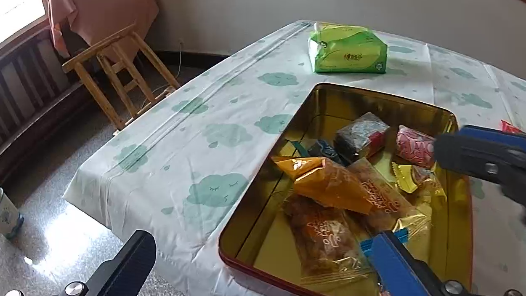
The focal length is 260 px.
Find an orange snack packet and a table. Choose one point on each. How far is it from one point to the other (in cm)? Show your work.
Orange snack packet: at (325, 182), depth ≈ 19.2 cm
Table: at (190, 142), depth ≈ 32.7 cm
Offset in the image plane ≈ 14.7 cm
Depth offset = 32.7 - 19.2 = 13.5 cm
Distance = √(offset in the image plane² + depth offset²) = √(14.7² + 13.5²) = 20.0 cm
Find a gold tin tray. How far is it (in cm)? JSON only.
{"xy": [333, 100], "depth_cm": 30.7}
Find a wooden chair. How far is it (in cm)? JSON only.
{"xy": [114, 81], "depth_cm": 88.4}
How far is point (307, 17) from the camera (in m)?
1.304
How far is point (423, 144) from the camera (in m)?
0.234
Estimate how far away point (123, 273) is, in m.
0.076
